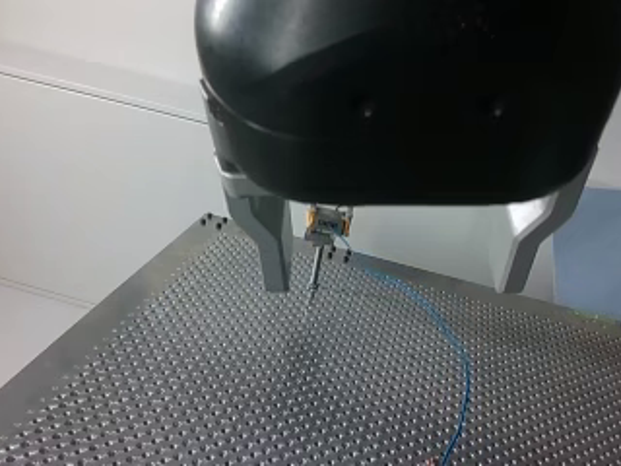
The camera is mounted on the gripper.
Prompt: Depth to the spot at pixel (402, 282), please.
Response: It's 100.5 cm away.

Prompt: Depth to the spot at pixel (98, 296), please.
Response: It's 188.9 cm away.

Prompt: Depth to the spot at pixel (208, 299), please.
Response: It's 86.6 cm away.

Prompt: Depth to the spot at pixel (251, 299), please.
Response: It's 88.4 cm away.

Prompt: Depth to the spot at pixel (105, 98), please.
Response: It's 160.4 cm away.

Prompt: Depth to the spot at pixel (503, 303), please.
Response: It's 99.2 cm away.

